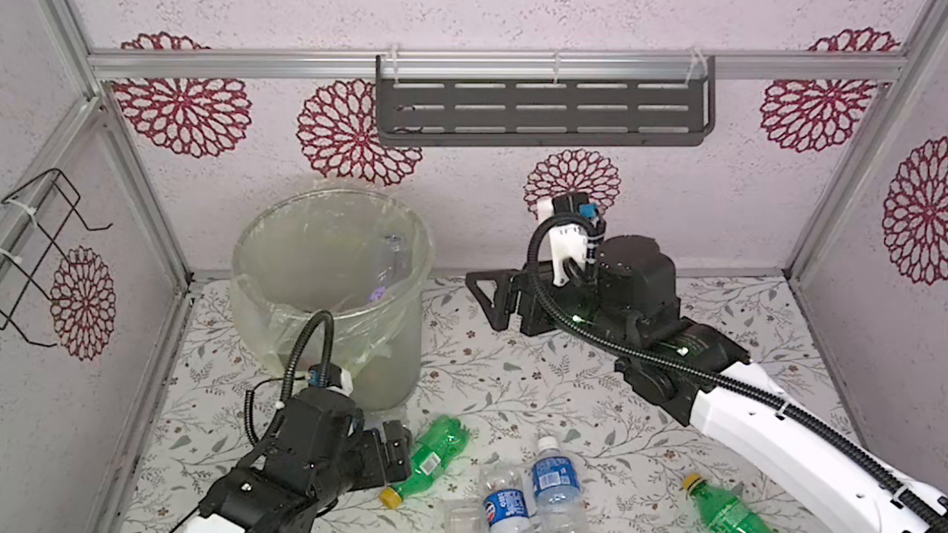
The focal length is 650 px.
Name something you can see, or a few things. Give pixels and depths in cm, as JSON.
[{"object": "Pocari bottle blue cap", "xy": [504, 501], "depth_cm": 88.0}, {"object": "Pocari bottle white cap", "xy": [557, 516], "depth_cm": 93.4}, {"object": "clear bottle green cap", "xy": [468, 516], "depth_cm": 88.2}]
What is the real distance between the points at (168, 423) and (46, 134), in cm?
44.9
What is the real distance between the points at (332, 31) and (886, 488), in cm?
86.4
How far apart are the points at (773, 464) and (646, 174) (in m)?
0.720
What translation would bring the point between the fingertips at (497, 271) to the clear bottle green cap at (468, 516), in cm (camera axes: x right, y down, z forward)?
-3.2, 32.0, 12.6
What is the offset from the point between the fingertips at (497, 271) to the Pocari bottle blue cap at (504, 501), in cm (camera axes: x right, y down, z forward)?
1.6, 29.9, 12.4
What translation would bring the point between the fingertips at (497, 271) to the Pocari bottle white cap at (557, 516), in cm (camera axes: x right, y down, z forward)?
9.7, 33.5, 17.8
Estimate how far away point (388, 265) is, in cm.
98.7
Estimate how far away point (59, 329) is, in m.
0.918
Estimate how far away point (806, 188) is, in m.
1.144
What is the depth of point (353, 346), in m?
0.827
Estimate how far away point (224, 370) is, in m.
1.095
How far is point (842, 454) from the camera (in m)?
0.484
